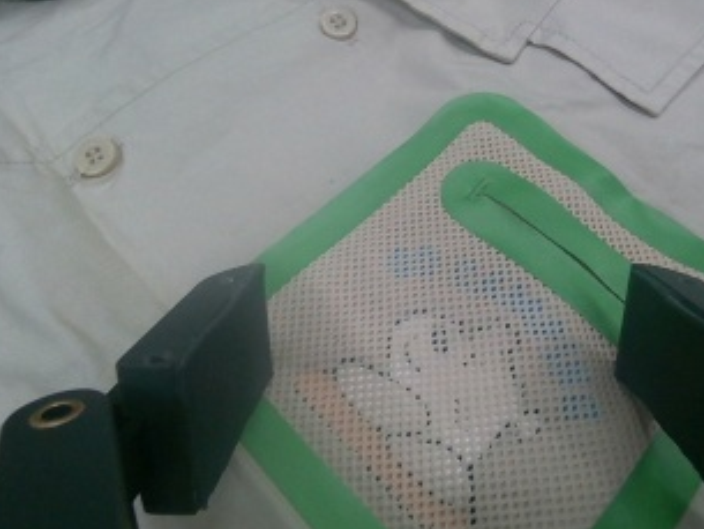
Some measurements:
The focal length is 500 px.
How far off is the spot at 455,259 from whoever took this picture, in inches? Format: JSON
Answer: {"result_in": 4.3}
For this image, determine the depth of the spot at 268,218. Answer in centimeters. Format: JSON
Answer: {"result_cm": 12.0}
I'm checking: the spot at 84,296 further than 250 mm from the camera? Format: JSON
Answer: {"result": false}
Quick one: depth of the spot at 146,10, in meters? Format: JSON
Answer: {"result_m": 0.159}
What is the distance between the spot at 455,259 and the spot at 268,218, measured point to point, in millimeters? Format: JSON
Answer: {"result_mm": 45}
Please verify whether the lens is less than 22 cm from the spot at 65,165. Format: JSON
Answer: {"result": true}
